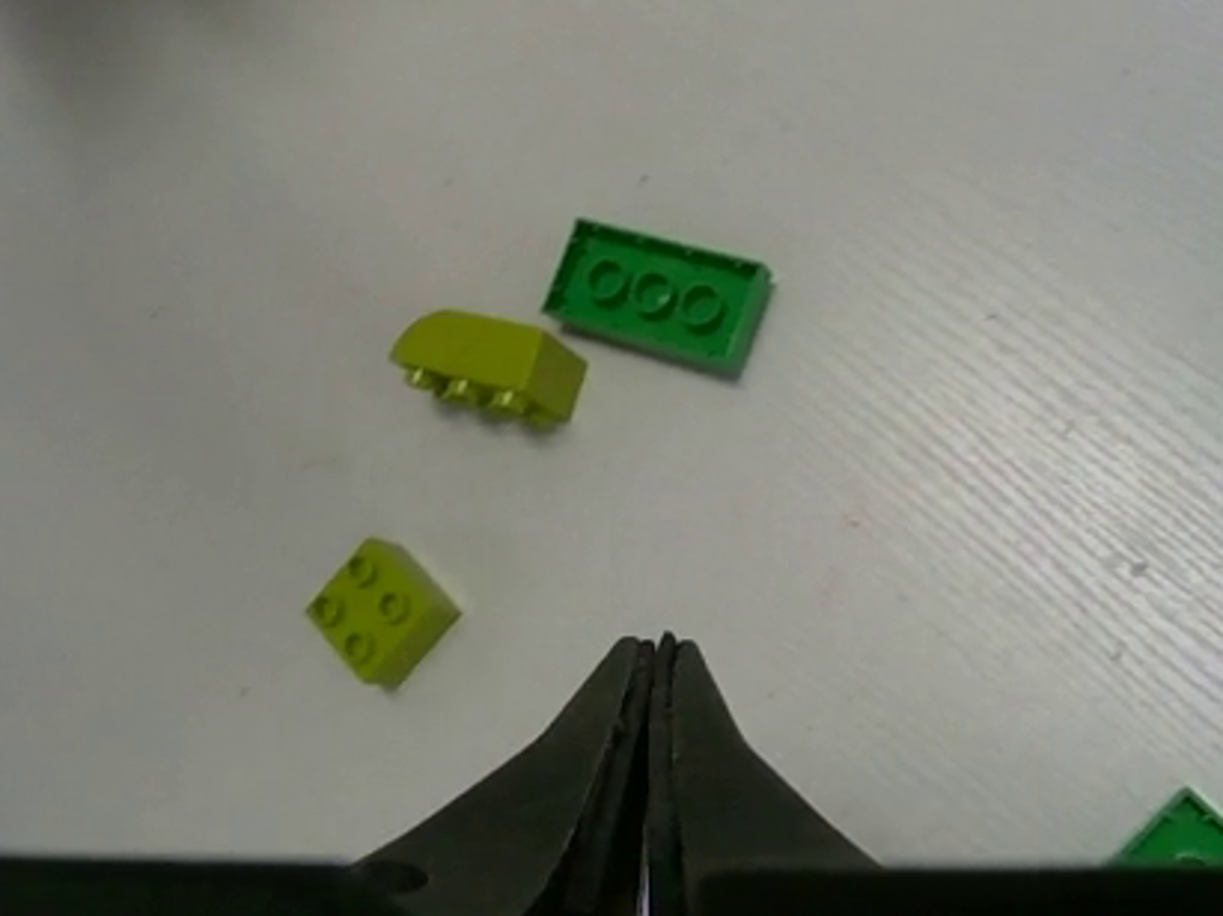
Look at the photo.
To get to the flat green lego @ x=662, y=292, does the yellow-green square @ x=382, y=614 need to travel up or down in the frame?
up

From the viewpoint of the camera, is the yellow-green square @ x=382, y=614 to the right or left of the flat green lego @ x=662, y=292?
left

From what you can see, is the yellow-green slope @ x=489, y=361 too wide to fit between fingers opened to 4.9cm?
no

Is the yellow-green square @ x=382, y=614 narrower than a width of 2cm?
no

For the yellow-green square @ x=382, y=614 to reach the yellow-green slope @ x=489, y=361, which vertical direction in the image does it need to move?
up

